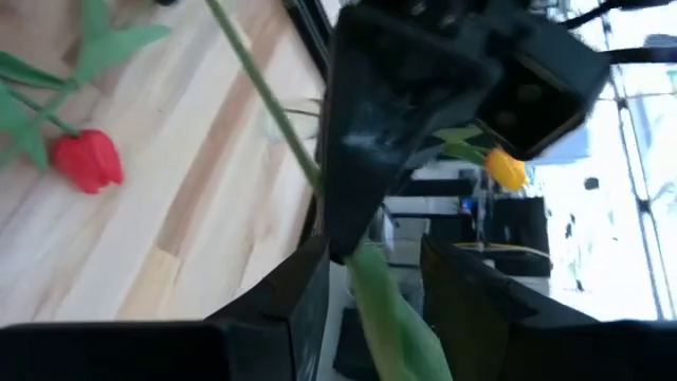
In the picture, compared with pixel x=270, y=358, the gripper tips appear higher.
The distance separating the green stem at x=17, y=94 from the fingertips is 0.242 meters.
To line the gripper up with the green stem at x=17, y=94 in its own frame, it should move 0.209 meters left and 0.039 meters up.
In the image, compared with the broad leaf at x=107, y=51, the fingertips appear lower.
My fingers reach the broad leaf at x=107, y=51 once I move 0.180 meters left, 0.065 meters up and 0.166 meters forward.
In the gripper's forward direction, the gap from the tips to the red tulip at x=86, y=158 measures 0.125 meters.
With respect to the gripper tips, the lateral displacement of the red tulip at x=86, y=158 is 0.184 meters left.
